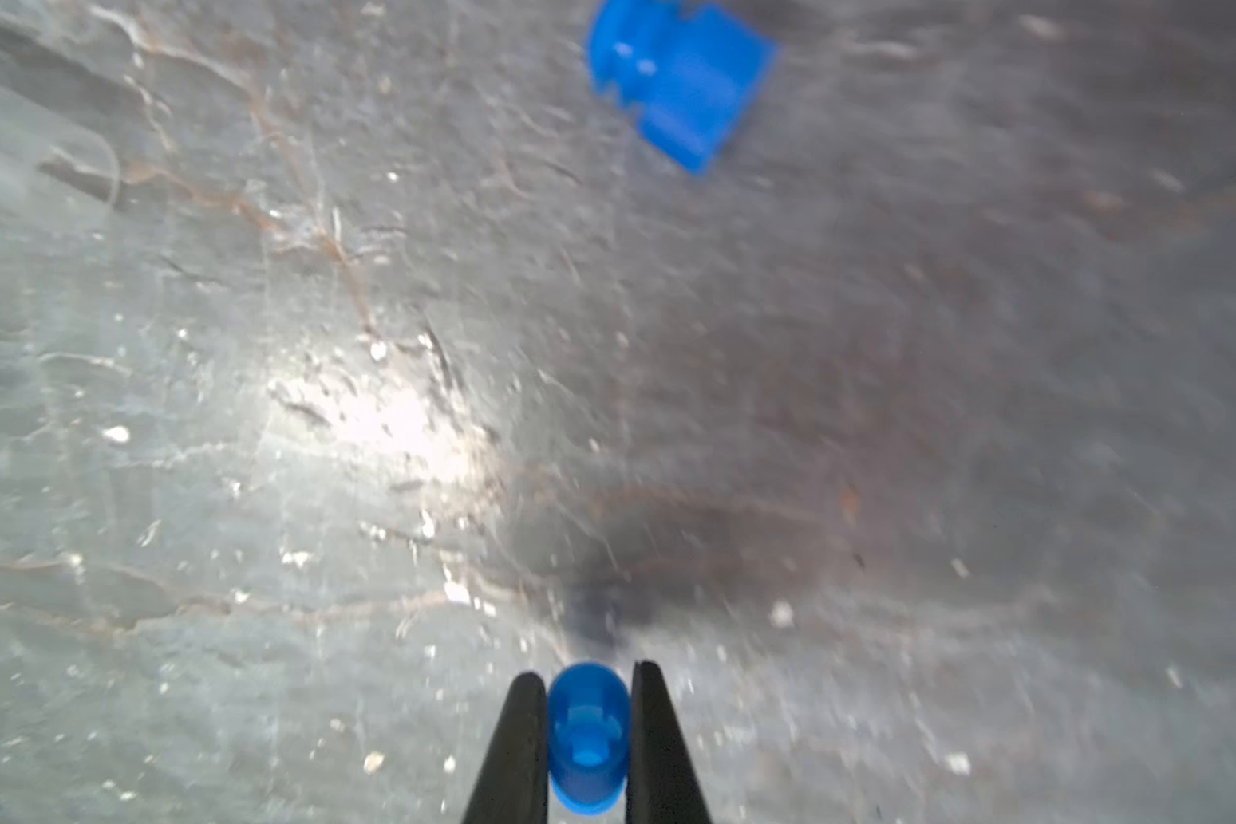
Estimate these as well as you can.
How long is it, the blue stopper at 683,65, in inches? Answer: Maybe 0.8in.
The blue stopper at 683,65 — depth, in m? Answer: Looks like 0.063m.
